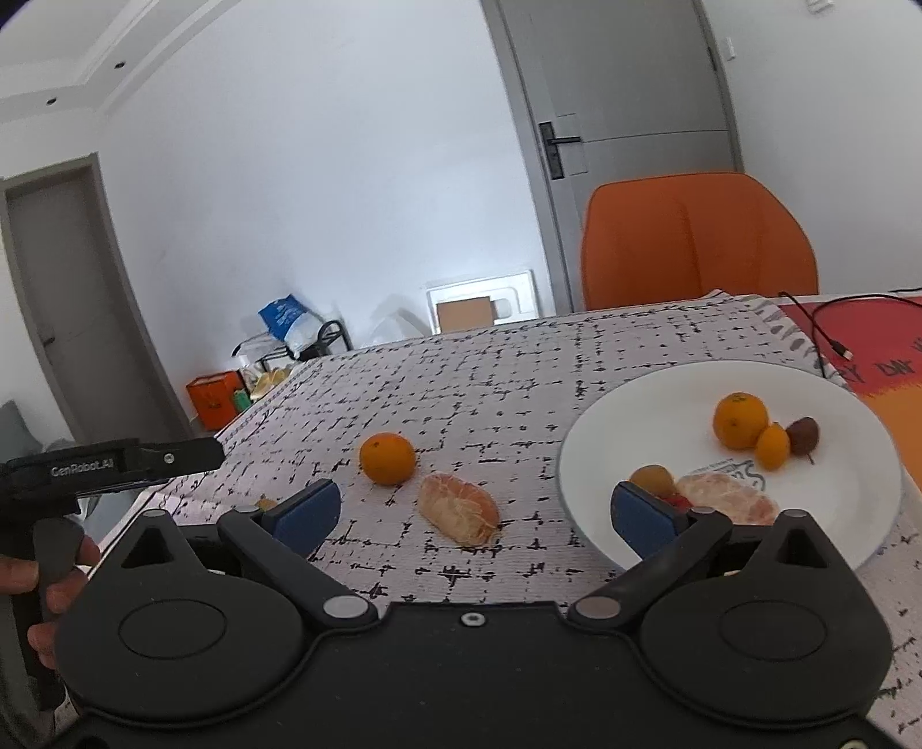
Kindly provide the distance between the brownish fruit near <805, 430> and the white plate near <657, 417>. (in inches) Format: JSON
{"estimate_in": 4.1}
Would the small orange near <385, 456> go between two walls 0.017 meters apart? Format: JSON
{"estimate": false}
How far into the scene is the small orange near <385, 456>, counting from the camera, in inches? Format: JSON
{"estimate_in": 12.0}
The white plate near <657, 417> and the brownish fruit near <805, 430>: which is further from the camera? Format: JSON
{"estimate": "white plate"}
